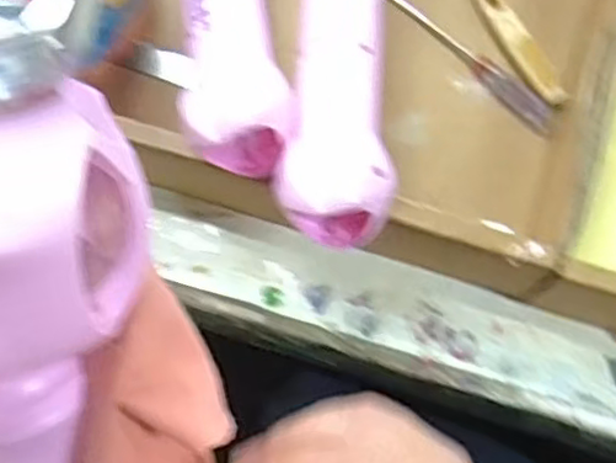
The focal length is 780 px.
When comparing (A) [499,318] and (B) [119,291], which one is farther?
(A) [499,318]

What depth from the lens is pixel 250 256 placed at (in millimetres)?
417

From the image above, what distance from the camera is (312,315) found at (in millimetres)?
410

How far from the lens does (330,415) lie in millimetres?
265

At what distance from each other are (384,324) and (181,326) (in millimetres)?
190

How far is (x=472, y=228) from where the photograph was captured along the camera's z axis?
368 millimetres

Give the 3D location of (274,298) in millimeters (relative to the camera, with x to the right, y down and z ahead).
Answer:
(-18, 37, 412)

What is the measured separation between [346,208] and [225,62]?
0.085 m

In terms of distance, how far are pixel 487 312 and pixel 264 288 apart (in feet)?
0.388

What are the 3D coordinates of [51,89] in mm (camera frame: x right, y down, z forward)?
(-63, -34, 190)

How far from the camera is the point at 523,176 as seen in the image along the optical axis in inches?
17.16

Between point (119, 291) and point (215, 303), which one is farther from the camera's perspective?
point (215, 303)

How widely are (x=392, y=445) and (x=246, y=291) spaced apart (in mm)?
170

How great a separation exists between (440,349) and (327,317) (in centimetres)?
6.1

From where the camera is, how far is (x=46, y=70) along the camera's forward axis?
0.187 m

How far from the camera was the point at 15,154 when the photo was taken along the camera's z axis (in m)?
0.172

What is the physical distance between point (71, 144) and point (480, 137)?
0.306m

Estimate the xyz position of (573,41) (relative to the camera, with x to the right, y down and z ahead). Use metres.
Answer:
(0.147, -0.104, 0.454)

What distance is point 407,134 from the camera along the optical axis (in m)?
0.449

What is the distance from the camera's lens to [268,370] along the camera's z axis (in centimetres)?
51.1
